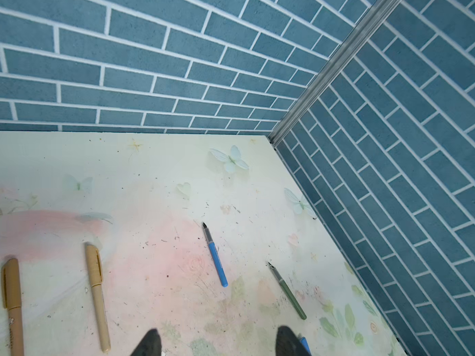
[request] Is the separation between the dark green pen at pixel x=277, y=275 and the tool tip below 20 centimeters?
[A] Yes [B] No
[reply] B
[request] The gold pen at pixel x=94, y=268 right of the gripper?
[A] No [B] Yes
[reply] A
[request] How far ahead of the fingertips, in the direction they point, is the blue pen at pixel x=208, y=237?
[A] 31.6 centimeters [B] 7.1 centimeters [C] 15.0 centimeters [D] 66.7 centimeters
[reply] A
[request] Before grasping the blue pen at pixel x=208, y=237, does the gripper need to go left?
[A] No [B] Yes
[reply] B
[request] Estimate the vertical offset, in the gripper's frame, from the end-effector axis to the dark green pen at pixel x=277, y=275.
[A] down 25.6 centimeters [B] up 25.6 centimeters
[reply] A
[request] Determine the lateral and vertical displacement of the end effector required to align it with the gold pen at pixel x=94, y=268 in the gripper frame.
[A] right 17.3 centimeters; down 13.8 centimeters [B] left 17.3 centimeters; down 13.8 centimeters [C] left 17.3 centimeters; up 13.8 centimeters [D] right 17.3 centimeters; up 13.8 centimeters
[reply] B
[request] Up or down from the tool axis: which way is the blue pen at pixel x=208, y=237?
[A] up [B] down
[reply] B
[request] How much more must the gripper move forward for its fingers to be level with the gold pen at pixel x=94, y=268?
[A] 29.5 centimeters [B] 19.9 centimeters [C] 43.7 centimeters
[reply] B
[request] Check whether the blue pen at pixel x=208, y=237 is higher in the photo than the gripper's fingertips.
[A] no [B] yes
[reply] B
